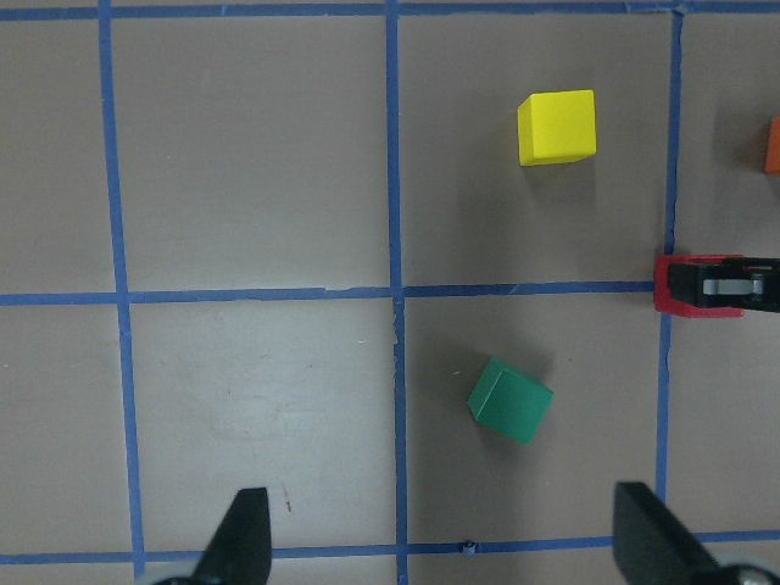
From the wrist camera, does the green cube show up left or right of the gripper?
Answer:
Right.
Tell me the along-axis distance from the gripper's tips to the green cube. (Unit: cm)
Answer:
29.4 centimetres.
